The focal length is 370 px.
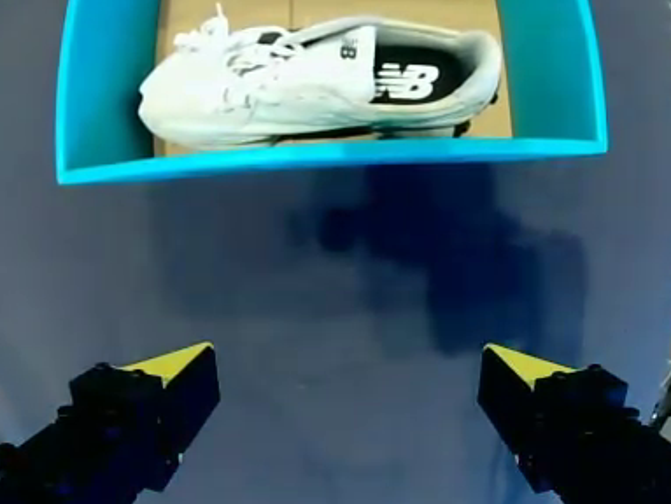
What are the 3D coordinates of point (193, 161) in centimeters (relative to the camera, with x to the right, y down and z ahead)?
(-8.0, -4.9, 19.2)

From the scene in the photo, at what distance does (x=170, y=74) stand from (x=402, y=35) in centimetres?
18.5

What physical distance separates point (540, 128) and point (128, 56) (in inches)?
14.50

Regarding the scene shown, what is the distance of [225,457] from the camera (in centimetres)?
40.5

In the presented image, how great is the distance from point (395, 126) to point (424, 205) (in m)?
0.114

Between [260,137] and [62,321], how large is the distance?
368 mm

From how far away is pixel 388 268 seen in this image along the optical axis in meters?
0.348

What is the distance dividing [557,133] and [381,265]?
19.7cm

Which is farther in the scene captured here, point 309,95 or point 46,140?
point 46,140

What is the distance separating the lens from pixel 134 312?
367mm

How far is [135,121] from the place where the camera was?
0.289 m

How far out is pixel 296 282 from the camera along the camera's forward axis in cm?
35.3

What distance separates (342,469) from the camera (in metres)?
0.402

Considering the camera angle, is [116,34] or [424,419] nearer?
[116,34]

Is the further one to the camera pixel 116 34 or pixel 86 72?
pixel 116 34

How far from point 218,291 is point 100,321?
16.9 centimetres

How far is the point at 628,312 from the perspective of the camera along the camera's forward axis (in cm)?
35.5

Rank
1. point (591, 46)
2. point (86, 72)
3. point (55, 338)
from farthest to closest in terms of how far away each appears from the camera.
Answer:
point (55, 338) → point (86, 72) → point (591, 46)

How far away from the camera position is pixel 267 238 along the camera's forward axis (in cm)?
34.5

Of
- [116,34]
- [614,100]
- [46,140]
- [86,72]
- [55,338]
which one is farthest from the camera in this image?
[55,338]

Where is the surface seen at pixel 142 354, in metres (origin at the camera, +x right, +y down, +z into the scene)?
(-0.223, 0.123, 0.377)

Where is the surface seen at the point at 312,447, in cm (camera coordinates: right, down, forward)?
(-2.9, 23.3, 39.5)

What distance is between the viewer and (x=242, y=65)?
0.762 feet
